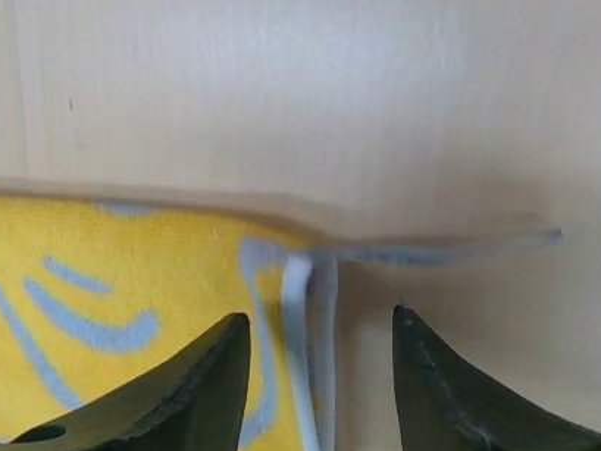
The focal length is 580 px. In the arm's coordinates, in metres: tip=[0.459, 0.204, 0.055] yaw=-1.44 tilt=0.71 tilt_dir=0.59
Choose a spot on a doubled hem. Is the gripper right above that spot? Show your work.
Doubled hem: at (316, 335)
Where the gripper would land: (338, 308)
Gap right in the image ~ -0.006 m
Gap up in the image ~ -0.008 m
Image right, in the arm's axes = (cos(yaw), sin(yaw)) = (cos(-1.44), sin(-1.44)) = (0.130, -0.991)
Image up, in the arm's axes = (-sin(yaw), cos(yaw)) = (0.991, 0.130)
Move = gap right * image right + gap up * image up = -0.006 * (0.130, -0.991) + (-0.008) * (0.991, 0.130) = (-0.009, 0.005) m
New position = tip + move = (0.459, 0.204) + (-0.009, 0.005) = (0.450, 0.209) m
Length of the move = sqrt((-0.009)**2 + 0.005**2) = 0.010 m
Lined up (within 0.02 m)? 0.010 < 0.02, so yes
